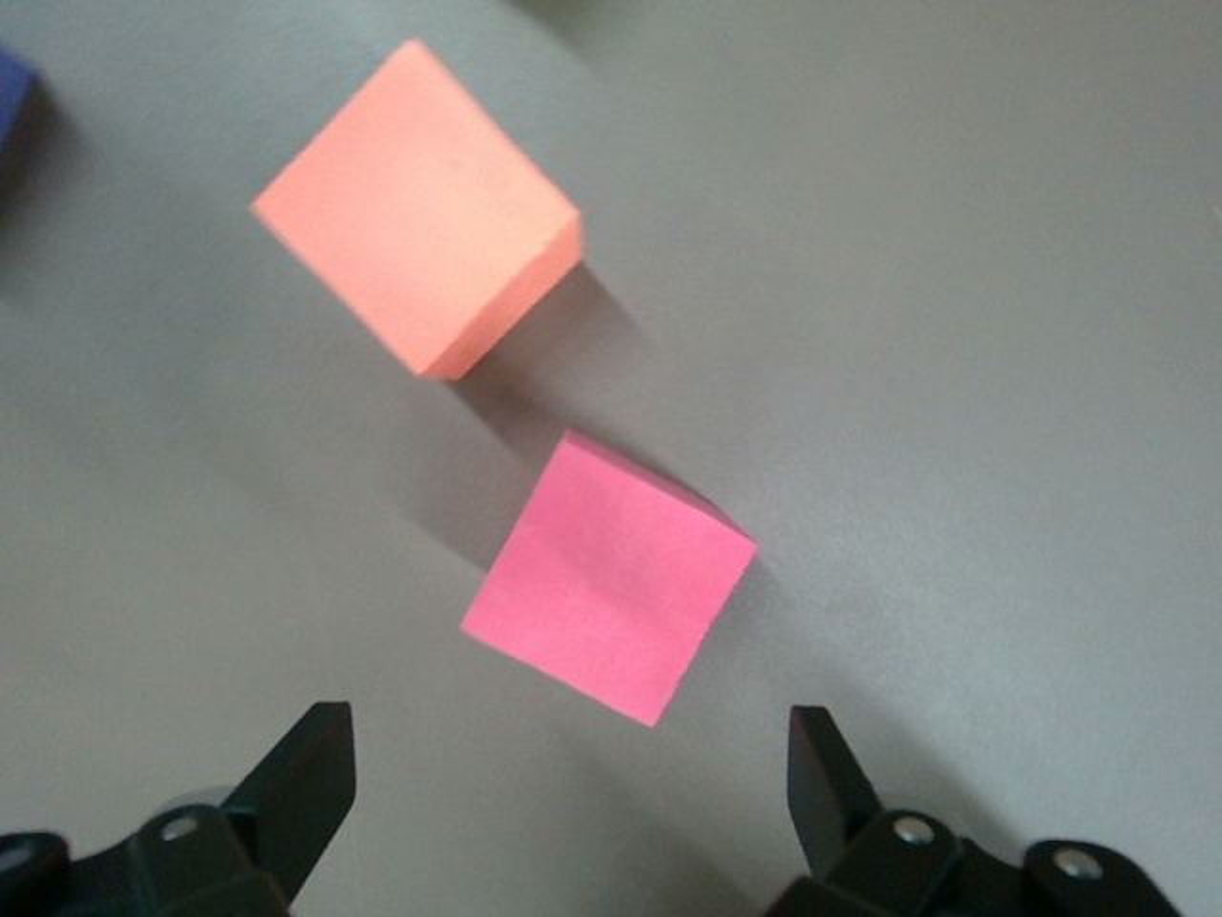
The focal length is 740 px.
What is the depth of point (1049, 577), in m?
0.264
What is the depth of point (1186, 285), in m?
0.255
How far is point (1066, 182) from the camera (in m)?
0.250
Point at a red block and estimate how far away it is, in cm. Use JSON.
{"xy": [611, 602], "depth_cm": 20.1}
